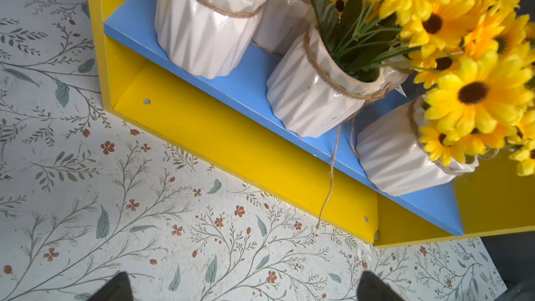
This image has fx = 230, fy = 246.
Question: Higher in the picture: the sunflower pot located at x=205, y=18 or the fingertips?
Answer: The sunflower pot located at x=205, y=18.

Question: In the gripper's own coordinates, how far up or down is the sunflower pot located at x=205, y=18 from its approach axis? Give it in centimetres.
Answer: 9.3 up

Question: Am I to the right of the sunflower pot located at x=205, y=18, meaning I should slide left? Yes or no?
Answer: Yes.

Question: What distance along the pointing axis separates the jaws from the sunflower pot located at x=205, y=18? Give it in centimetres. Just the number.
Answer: 13.8

